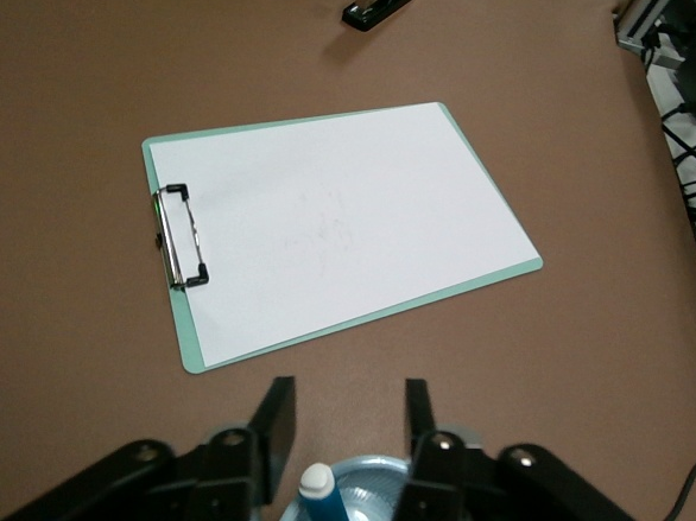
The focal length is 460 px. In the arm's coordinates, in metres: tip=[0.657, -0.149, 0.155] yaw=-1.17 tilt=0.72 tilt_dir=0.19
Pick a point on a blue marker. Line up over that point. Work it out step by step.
Blue marker: pixel (321, 496)
Spot straight below the gripper: (322, 464)
Offset right in the picture ≈ -0.007 m
Offset up in the picture ≈ -0.026 m
Picture right, in the arm's axes = (cos(yaw), sin(yaw)) = (cos(-1.17), sin(-1.17)) = (0.390, -0.921)
Picture up, in the arm's axes = (-sin(yaw), cos(yaw)) = (0.921, 0.390)
Move = offset right * picture right + offset up * picture up = -0.007 * (0.390, -0.921) + (-0.026) * (0.921, 0.390) = (-0.027, -0.004) m
New position = tip + move = (0.657, -0.149) + (-0.027, -0.004) = (0.630, -0.153) m
Distance to move = sqrt((-0.027)^2 + (-0.004)^2) = 0.027 m
Already lined up (within 0.02 m)? 0.027 >= 0.02, so no
